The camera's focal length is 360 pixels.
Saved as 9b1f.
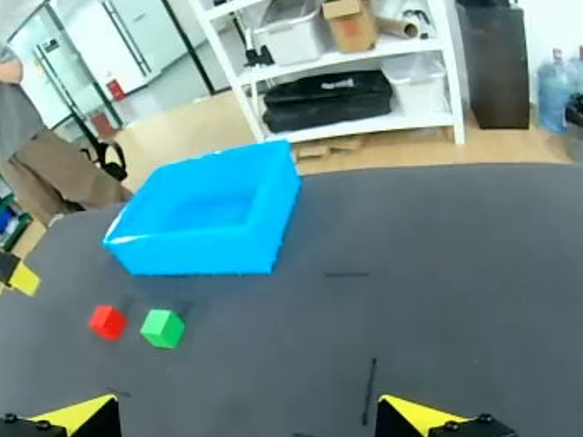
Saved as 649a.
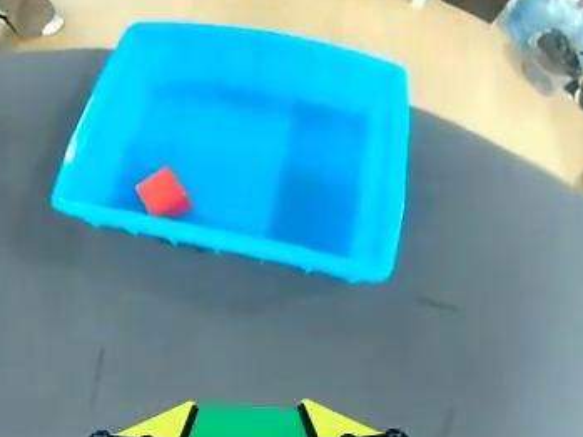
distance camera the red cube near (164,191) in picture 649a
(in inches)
About 9.7 in.
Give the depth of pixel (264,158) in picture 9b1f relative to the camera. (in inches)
About 18.3 in.
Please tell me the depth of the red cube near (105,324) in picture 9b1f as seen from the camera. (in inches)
About 14.5 in.
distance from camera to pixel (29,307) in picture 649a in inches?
About 9.4 in.
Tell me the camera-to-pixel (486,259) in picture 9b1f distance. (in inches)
About 12.0 in.
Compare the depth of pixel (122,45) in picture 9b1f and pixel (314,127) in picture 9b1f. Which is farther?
Pixel (122,45) in picture 9b1f.
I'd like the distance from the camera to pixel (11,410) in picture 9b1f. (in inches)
About 12.8 in.
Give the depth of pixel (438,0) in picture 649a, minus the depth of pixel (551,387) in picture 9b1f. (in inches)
49.0 in.
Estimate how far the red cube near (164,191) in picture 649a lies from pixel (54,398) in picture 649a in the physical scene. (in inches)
About 7.8 in.
